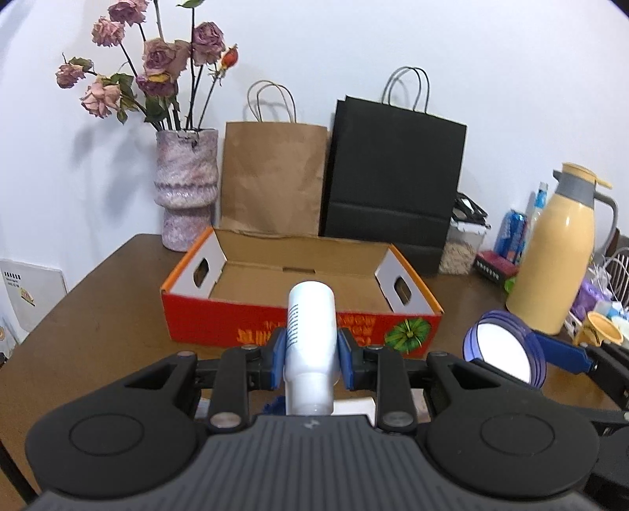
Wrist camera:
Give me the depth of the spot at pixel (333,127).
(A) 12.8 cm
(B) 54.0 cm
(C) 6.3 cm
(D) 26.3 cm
B

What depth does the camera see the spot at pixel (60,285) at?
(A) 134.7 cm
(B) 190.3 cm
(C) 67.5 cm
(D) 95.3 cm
C

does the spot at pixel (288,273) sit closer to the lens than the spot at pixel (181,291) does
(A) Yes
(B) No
B

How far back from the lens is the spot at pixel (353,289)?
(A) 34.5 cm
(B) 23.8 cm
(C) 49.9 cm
C

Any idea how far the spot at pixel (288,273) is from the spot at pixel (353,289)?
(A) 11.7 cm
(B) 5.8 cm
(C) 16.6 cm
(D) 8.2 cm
A

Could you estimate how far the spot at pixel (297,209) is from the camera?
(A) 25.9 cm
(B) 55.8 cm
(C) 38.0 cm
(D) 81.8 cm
B

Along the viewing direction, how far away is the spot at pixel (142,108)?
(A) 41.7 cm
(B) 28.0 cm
A

